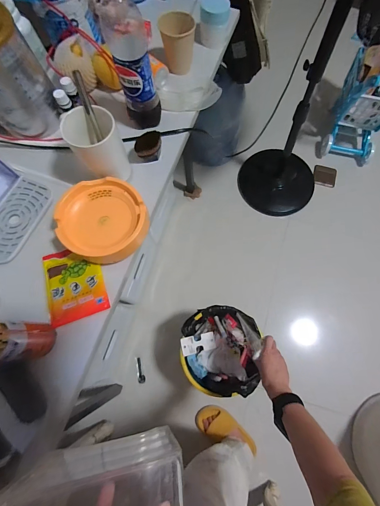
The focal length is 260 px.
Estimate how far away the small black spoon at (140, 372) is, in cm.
104.4
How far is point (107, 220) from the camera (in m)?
0.411
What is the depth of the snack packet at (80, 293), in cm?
43.0
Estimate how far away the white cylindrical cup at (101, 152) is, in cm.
43.5
